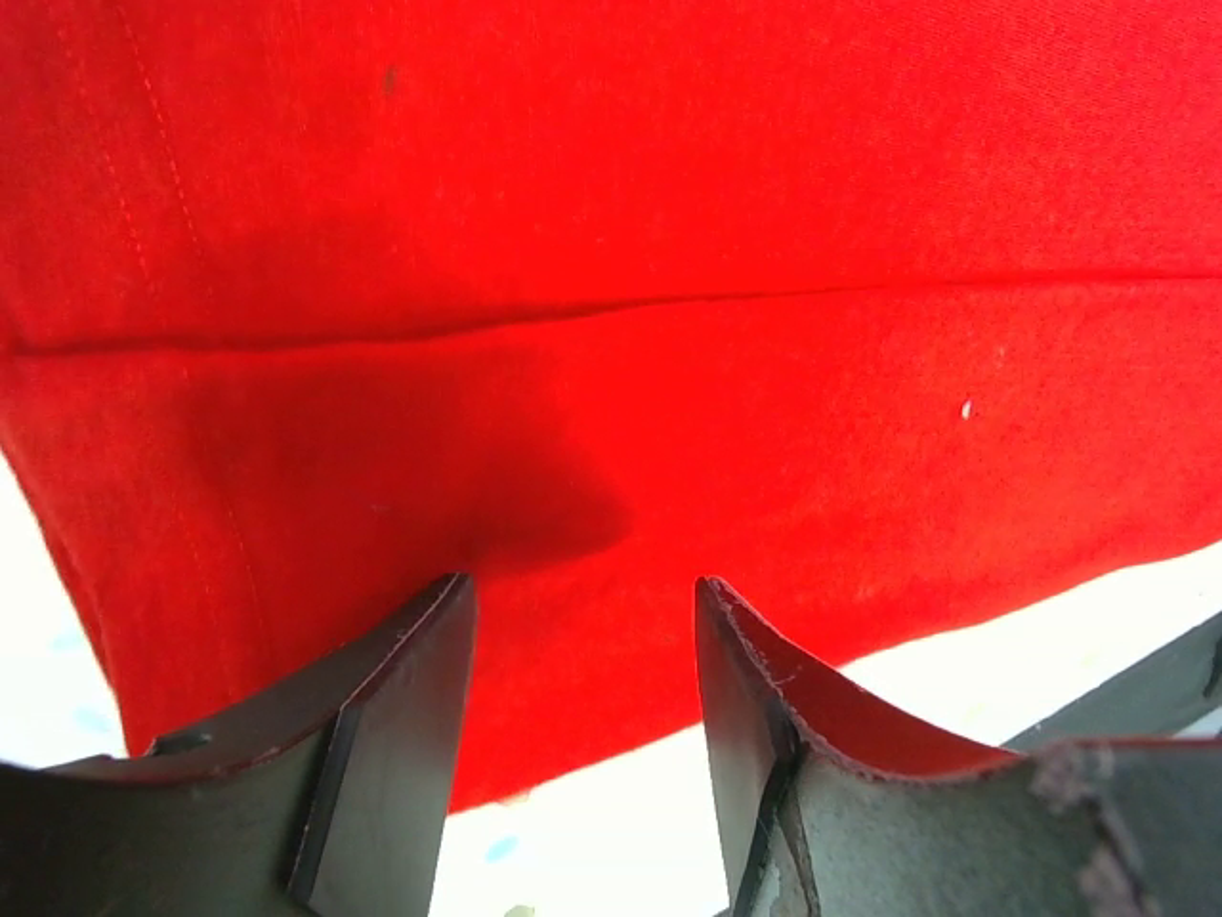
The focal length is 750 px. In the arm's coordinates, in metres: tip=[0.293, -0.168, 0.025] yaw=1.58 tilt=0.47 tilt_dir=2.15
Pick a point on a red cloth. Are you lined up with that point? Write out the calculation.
Red cloth: at (583, 304)
Spot straight below the gripper: (553, 537)
Gap right in the picture ≈ 0.010 m
Gap up in the picture ≈ 0.048 m
Picture right, in the arm's axes = (cos(yaw), sin(yaw)) = (cos(1.58), sin(1.58)) = (-0.009, 1.000)
Picture up, in the arm's axes = (-sin(yaw), cos(yaw)) = (-1.000, -0.009)
Move = gap right · picture right + gap up · picture up = 0.010 · (-0.009, 1.000) + 0.048 · (-1.000, -0.009) = (-0.048, 0.010) m
New position = tip + move = (0.293, -0.168) + (-0.048, 0.010) = (0.245, -0.158) m
Distance to move = √((-0.048)² + 0.010²) = 0.049 m
Lined up (within 0.02 m)? 0.049 ≥ 0.02, so no
